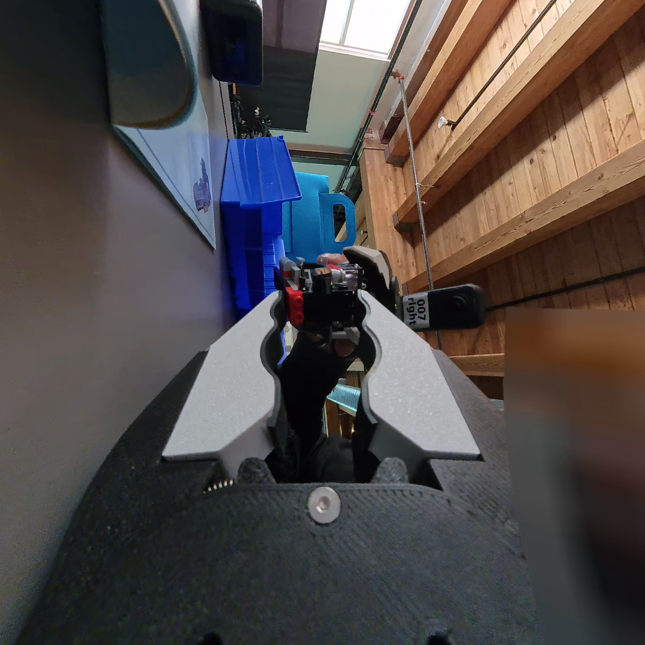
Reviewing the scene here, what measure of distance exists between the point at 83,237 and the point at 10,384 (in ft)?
0.129

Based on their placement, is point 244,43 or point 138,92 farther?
point 244,43

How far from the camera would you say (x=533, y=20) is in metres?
2.498

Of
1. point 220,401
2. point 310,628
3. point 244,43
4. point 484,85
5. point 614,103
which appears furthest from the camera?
point 484,85

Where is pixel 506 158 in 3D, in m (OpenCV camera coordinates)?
(1.938, -1.722, 2.846)

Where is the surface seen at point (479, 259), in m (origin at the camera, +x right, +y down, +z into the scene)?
(1.684, -0.679, 2.901)

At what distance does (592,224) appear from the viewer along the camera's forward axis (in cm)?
214.7

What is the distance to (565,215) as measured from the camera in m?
2.069

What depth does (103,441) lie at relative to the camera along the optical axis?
0.240 feet

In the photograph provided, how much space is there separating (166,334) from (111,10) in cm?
10.8

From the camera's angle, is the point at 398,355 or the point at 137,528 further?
the point at 398,355

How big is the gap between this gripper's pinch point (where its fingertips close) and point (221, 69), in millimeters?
350

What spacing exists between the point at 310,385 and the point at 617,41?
3.395 meters

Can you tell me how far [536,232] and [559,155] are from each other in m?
0.715

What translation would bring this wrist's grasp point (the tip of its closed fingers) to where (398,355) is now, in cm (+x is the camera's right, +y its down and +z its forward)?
(2.5, 2.7, -6.1)

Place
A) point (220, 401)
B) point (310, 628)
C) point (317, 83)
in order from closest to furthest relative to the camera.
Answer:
point (310, 628), point (220, 401), point (317, 83)

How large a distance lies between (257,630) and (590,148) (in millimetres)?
3300

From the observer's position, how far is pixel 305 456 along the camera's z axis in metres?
0.399

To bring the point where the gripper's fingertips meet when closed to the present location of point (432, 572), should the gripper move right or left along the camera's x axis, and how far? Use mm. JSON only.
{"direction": "right", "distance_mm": 17}

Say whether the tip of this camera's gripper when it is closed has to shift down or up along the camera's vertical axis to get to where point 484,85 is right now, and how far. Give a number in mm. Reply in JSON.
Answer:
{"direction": "up", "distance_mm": 2600}

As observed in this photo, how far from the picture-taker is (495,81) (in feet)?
9.574

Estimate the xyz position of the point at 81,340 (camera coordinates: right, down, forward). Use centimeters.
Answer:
(-5.9, 0.4, 6.6)

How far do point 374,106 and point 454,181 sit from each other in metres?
1.793

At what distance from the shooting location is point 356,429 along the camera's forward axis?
90 mm

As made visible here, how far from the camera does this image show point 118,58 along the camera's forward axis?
3.17 inches

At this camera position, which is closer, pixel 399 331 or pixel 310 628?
pixel 310 628

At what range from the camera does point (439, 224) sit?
393.6cm
